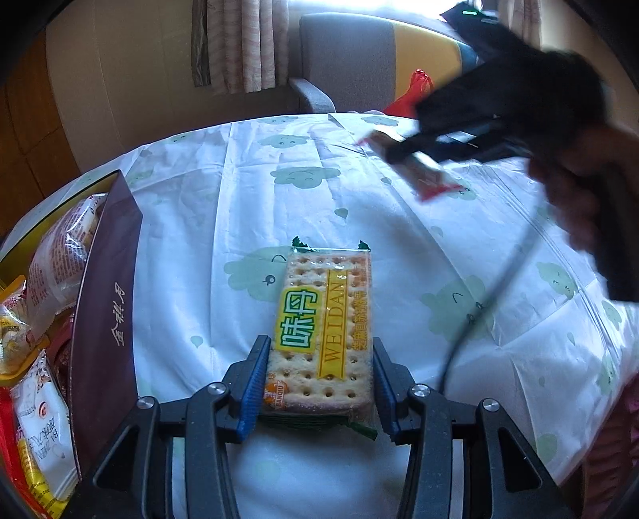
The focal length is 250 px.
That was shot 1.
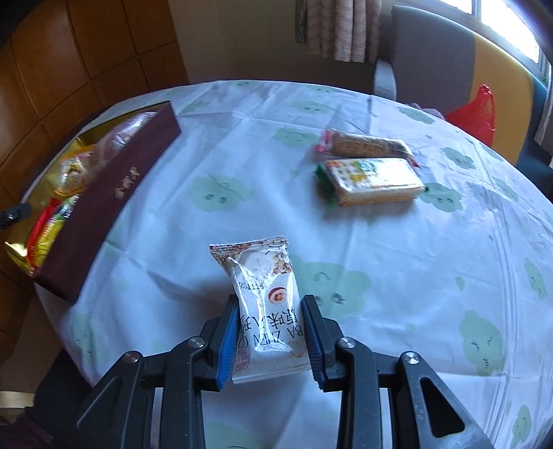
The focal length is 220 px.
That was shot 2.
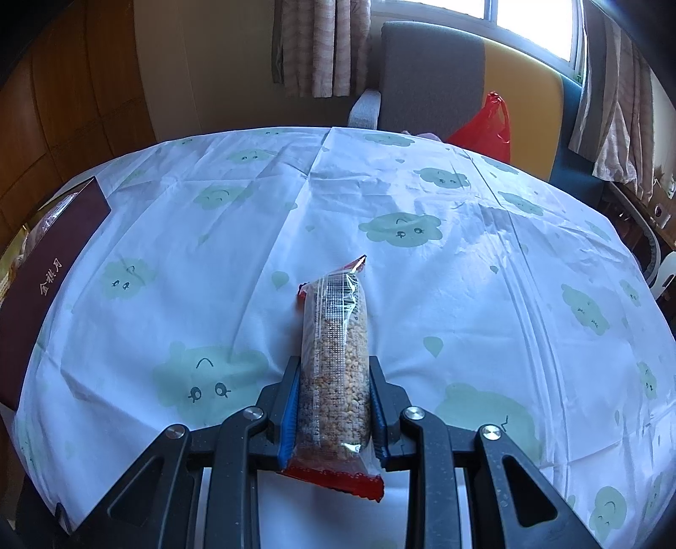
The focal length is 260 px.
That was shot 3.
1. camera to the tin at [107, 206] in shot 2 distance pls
17.2 centimetres.
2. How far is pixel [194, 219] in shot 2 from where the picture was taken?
18.2 centimetres.
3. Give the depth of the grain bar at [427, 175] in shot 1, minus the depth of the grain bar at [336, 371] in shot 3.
6.3 centimetres.
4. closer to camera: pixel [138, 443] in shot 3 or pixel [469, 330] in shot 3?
Pixel [138, 443] in shot 3.
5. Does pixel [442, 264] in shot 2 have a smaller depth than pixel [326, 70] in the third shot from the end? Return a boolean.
True
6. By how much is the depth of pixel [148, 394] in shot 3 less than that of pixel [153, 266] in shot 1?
4.5 centimetres.
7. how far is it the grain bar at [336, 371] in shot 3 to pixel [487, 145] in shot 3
63.5 centimetres.
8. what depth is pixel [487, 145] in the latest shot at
45.3 centimetres.
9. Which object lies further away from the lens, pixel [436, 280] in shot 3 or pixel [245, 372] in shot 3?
Pixel [436, 280] in shot 3.
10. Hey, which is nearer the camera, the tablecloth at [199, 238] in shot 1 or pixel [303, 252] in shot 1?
Pixel [303, 252] in shot 1.
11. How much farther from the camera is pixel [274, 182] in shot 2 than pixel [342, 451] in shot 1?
11.4 centimetres.
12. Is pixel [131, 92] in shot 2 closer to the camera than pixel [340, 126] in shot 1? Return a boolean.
False
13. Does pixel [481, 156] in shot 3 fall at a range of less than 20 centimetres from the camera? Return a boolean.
False
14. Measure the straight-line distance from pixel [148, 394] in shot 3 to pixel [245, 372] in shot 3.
6.0 centimetres.
